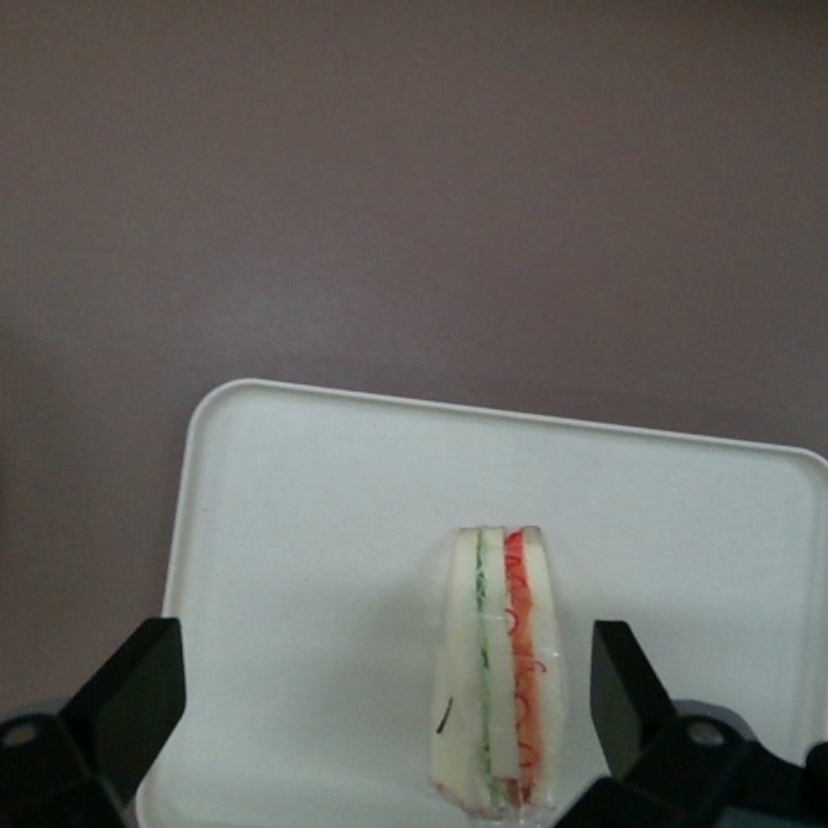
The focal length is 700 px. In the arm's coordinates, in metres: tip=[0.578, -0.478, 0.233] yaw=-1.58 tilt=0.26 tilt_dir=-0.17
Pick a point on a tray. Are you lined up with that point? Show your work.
Tray: at (326, 498)
Where the gripper would land: (405, 536)
Error right in the image ≈ -0.044 m
Error up in the image ≈ 0.023 m
Image right, in the arm's axes = (cos(yaw), sin(yaw)) = (cos(-1.58), sin(-1.58)) = (-0.009, -1.000)
Image up, in the arm's axes = (-sin(yaw), cos(yaw)) = (1.000, -0.009)
Move = error right × image right + error up × image up = -0.044 × (-0.009, -1.000) + 0.023 × (1.000, -0.009) = (0.023, 0.044) m
Target = tip + move = (0.578, -0.478) + (0.023, 0.044) = (0.601, -0.434) m
Length of the move = √(0.023² + 0.044²) = 0.050 m
Lined up (within 0.02 m)? 0.050 ≥ 0.02, so no
